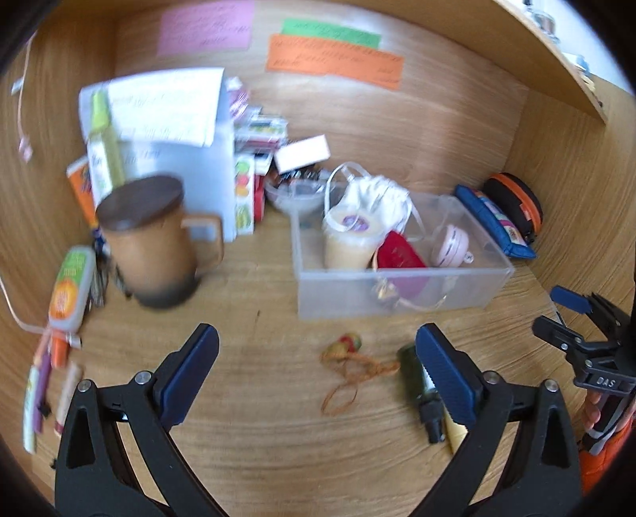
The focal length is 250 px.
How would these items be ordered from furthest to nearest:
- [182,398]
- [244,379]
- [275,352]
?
[275,352], [244,379], [182,398]

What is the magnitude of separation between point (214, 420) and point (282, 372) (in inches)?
2.91

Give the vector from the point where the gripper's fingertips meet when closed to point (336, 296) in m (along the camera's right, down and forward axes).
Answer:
(0.016, 0.000, 0.082)

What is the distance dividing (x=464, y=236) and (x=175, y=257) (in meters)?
0.33

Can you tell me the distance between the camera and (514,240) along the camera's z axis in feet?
1.06

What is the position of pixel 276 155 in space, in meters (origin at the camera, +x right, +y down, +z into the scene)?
(-0.055, -0.137, 0.306)

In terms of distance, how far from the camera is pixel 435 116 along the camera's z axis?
35.0 cm

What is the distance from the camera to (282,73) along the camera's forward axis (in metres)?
0.28

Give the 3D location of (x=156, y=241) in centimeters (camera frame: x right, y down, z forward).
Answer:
(-13.0, -1.2, 16.6)

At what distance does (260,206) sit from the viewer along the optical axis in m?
0.31

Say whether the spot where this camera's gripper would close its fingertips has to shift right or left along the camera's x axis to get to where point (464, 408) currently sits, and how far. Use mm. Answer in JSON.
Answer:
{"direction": "right", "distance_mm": 48}

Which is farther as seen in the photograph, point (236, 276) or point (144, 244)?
point (236, 276)

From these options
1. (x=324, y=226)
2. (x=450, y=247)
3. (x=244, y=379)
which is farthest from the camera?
(x=450, y=247)

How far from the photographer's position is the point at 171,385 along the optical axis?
0.06m

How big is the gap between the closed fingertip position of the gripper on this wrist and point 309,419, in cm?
10.2

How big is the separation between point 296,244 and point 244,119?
0.18m

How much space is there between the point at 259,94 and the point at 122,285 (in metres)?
0.32

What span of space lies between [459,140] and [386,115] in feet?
0.55

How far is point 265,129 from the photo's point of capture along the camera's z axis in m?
0.26

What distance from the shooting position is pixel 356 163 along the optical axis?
0.40 m

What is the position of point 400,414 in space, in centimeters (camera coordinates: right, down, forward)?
(7.3, 13.8, 17.2)

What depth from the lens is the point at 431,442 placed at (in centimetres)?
13.5

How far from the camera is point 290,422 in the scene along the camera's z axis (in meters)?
0.16

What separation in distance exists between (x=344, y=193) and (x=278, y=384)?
240 millimetres

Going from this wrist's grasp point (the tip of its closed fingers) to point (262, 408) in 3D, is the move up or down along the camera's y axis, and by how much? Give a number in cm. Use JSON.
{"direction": "down", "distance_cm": 8.7}

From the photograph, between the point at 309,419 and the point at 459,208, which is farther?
the point at 459,208

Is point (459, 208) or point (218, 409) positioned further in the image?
point (459, 208)
